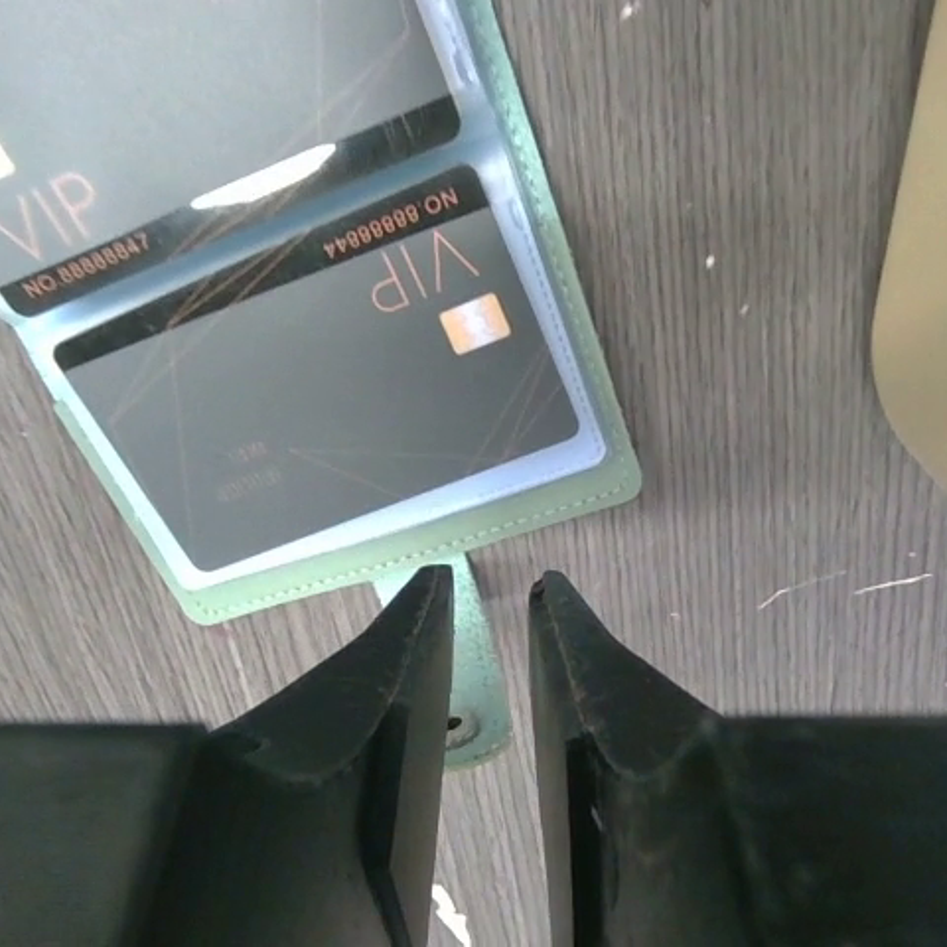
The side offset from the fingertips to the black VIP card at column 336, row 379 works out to 3 cm to the left.
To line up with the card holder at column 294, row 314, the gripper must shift left.
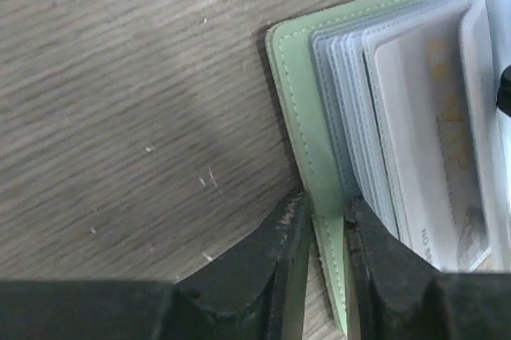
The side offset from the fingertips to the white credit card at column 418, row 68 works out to 3 cm to the right.
